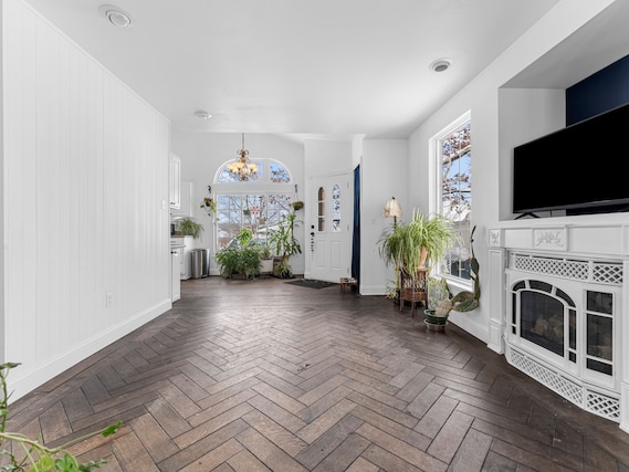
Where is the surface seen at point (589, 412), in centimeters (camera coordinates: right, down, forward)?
(149, 96, 166)

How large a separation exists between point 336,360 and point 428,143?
9.18ft

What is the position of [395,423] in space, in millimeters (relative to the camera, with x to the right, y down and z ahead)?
(412, 954, 1601)

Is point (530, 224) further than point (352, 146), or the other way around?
point (352, 146)

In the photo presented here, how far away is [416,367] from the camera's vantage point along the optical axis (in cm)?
220

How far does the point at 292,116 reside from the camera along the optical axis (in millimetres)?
3685

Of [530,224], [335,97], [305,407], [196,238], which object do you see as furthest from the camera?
[196,238]

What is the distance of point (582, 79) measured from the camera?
7.52 feet

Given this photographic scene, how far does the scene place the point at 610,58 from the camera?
6.70ft

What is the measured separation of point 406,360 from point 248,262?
15.0ft

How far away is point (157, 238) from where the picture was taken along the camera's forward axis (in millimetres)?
3665

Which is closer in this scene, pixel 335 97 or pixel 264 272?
pixel 335 97

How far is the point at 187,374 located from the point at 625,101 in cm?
340

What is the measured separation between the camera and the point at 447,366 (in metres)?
2.22

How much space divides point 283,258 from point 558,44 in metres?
5.53

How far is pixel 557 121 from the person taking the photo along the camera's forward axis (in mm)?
2466

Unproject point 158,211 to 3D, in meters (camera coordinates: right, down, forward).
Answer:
(-1.76, -0.28, 3.70)

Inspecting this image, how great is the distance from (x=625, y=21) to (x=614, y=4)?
0.64ft

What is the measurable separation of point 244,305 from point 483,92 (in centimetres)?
341

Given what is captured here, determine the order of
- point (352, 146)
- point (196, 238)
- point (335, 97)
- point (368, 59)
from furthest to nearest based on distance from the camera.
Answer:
point (196, 238), point (352, 146), point (335, 97), point (368, 59)

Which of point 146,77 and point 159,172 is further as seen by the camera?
point 159,172

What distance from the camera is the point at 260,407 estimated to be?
178 cm

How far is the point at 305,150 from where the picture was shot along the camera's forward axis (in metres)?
6.28
